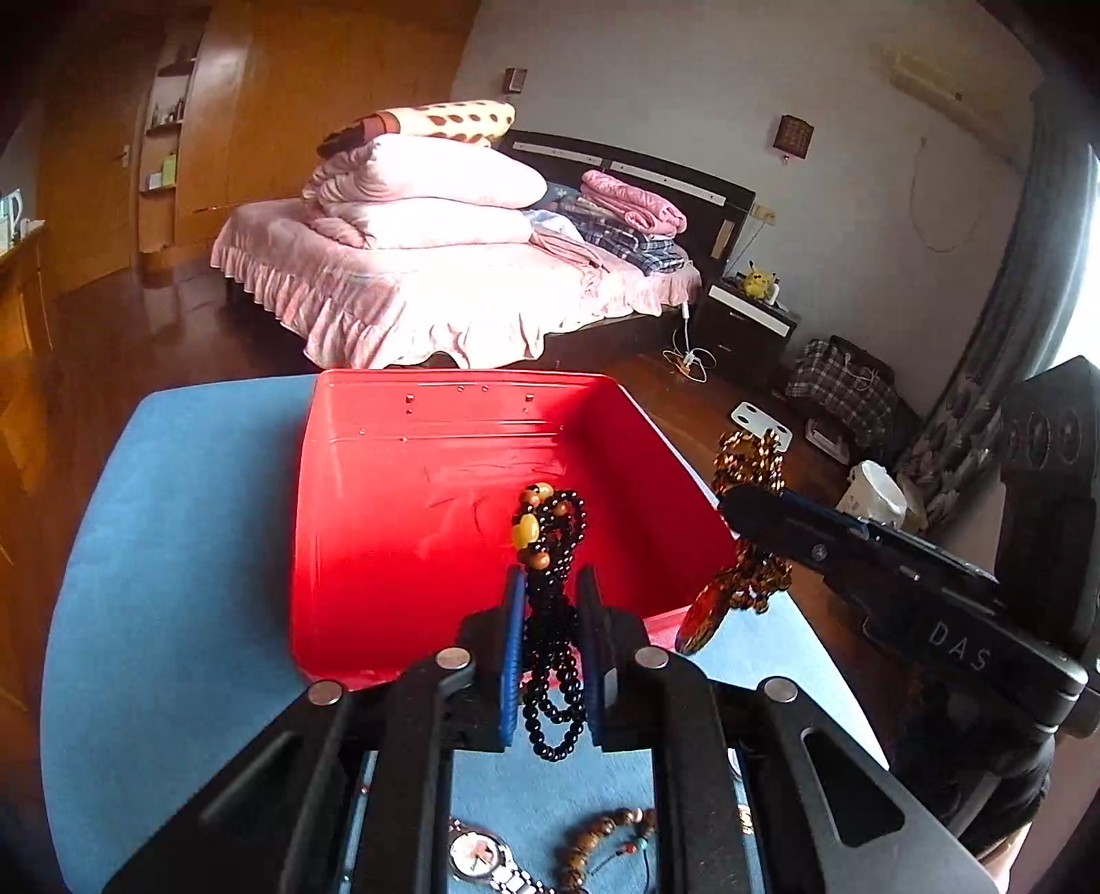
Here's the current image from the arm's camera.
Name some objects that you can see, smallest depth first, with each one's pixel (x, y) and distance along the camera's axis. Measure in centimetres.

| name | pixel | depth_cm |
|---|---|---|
| red plastic box | [411, 482] | 30.8 |
| pink folded quilt | [390, 167] | 76.0 |
| pink folded quilt | [412, 223] | 92.1 |
| pink bed | [487, 306] | 100.2 |
| pink folded quilt | [648, 212] | 144.9 |
| yellow plush toy | [756, 284] | 179.2 |
| black nightstand | [747, 338] | 187.9 |

